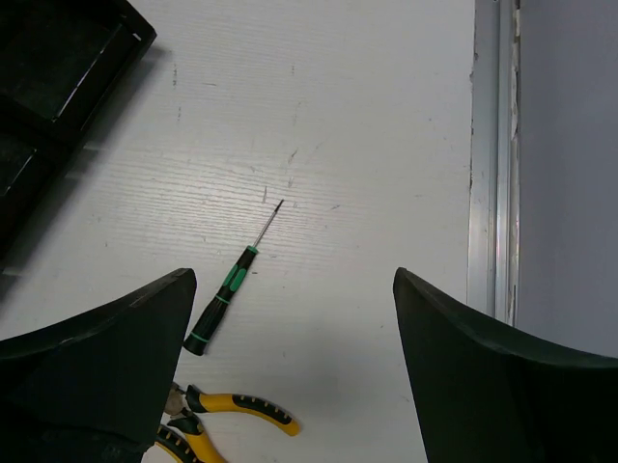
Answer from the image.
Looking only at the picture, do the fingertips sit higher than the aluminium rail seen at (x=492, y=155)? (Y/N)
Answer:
N.
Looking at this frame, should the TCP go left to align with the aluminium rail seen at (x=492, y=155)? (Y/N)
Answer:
N.
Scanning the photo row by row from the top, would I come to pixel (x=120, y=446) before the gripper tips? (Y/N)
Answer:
N.
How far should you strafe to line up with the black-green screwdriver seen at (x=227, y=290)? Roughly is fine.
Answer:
6cm left.
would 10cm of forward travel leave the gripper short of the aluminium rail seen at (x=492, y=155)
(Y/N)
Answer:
Y.
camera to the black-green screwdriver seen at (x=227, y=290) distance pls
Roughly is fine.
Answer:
About 31cm.
